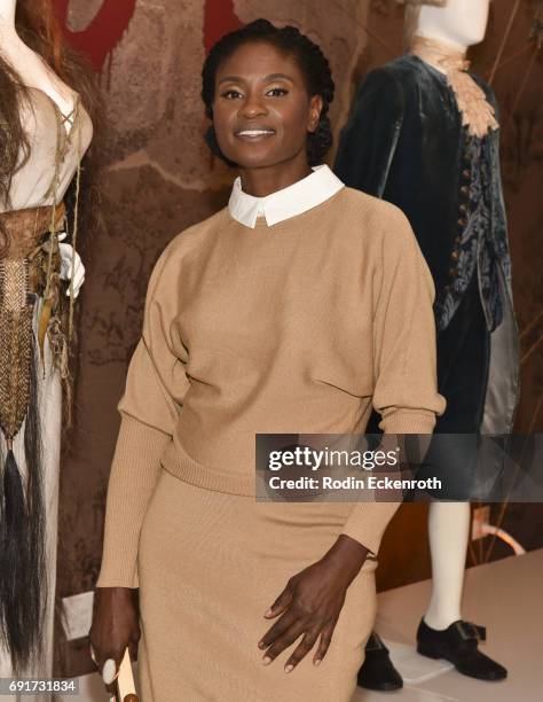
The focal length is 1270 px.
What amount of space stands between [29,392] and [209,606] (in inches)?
25.3

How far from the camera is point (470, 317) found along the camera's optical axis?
3.37 metres

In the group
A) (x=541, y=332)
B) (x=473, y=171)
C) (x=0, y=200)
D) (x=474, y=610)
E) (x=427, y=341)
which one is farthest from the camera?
(x=541, y=332)

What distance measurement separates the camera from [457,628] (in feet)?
11.5

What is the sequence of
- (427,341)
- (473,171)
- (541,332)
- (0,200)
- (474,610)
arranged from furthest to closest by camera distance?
(541,332) → (474,610) → (473,171) → (0,200) → (427,341)

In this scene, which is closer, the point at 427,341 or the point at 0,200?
the point at 427,341

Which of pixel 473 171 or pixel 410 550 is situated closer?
pixel 473 171

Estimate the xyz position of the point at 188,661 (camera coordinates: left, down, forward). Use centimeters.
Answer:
(13, 47, 192)

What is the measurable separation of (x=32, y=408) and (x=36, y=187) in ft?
1.34

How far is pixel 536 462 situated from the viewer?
5.20m

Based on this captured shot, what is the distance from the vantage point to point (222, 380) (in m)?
1.95

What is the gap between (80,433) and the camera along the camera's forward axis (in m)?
3.33

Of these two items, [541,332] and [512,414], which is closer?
[512,414]

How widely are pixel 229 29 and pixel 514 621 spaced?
2.07 meters

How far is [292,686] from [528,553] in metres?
3.41

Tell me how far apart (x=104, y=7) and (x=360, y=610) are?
6.20 feet

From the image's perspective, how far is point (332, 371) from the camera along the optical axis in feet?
6.24

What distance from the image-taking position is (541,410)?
513 cm

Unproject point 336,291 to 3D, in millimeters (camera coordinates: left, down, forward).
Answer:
(-97, -88, 1904)

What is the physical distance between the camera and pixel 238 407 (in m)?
1.93

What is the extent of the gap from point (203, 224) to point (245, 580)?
1.98ft

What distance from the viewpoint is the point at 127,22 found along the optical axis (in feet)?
10.7

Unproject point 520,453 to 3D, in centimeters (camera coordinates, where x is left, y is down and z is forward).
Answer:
(-101, 41, 513)
